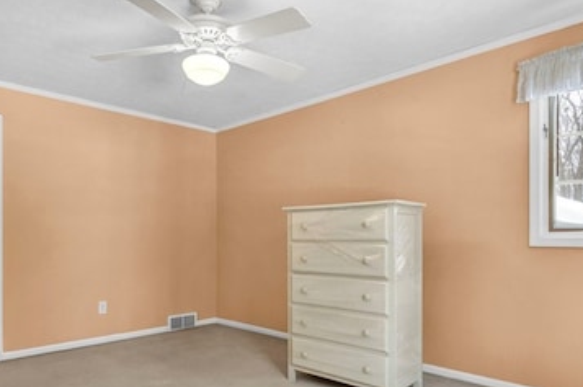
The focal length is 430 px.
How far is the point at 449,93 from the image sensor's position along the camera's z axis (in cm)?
348

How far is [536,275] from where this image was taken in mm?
2991

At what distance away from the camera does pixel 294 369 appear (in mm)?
3113

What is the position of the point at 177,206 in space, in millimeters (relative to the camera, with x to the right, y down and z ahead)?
(-1323, 161, 4827)

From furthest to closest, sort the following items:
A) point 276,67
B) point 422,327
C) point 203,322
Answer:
1. point 203,322
2. point 422,327
3. point 276,67

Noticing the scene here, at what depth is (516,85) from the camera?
3184 millimetres

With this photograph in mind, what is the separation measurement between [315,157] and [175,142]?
166 cm

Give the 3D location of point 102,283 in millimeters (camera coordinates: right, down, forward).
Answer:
(-1903, 901, 4071)

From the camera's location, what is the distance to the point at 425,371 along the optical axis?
339cm

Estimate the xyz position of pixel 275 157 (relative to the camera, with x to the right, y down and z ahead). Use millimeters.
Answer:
(-203, -360, 4669)

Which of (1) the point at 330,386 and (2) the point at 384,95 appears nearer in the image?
(1) the point at 330,386

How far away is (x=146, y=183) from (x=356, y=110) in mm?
2282

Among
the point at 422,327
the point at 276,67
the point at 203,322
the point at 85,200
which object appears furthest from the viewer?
the point at 203,322

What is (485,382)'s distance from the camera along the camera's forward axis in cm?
311

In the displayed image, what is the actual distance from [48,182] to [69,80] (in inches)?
36.8

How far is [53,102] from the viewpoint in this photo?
3.89m

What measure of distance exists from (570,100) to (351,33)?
1.44 m

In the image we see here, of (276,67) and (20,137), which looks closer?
(276,67)

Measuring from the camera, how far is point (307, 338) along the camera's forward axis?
10.1 feet

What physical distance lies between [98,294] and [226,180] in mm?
1957

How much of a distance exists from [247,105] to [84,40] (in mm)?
1850

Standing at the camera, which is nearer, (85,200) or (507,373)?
(507,373)

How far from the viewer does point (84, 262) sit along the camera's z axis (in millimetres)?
3965
